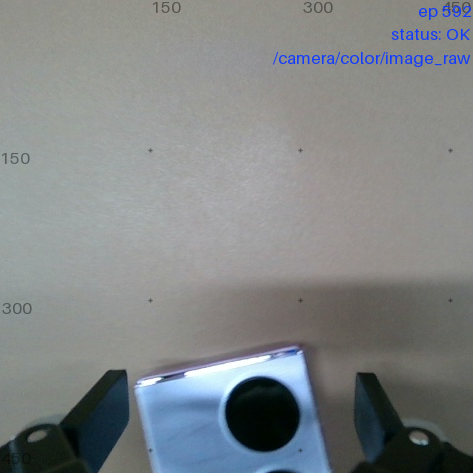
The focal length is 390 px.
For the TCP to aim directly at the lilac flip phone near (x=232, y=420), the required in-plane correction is 0.005m left and 0.017m down.
